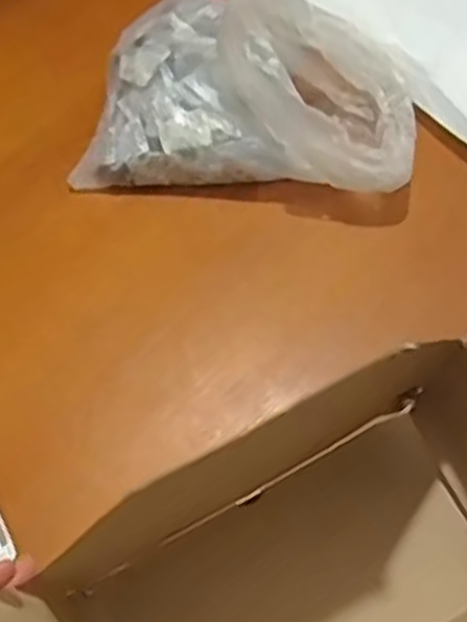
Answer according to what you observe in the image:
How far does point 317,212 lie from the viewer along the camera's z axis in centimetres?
68.4

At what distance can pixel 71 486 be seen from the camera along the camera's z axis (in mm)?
567

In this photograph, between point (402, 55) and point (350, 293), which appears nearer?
point (350, 293)

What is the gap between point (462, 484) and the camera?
54.4 cm

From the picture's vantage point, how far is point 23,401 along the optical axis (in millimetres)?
608

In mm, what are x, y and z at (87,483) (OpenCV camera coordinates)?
(-101, 121, 568)

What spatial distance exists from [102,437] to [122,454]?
2.1 cm

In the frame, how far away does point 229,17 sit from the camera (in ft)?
2.064

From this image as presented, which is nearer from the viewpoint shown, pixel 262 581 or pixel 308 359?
pixel 262 581

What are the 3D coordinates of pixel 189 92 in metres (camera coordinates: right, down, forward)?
(-0.033, -0.174, 0.675)

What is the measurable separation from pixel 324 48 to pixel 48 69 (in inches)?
10.84

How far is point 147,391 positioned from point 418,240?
25.9cm

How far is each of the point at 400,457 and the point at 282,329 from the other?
14.0cm

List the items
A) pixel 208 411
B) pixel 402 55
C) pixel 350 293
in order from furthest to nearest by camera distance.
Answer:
pixel 402 55, pixel 350 293, pixel 208 411

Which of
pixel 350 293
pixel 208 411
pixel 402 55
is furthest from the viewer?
pixel 402 55

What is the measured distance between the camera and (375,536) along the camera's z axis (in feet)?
1.783

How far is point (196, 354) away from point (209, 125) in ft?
0.606

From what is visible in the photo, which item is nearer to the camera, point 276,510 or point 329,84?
point 276,510

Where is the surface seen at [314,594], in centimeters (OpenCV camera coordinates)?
(5.5, 19.3, 53.2)

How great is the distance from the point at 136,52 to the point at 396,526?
0.431 metres

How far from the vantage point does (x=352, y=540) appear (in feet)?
1.784

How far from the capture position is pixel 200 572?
0.532 m

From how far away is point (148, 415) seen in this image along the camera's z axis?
598mm
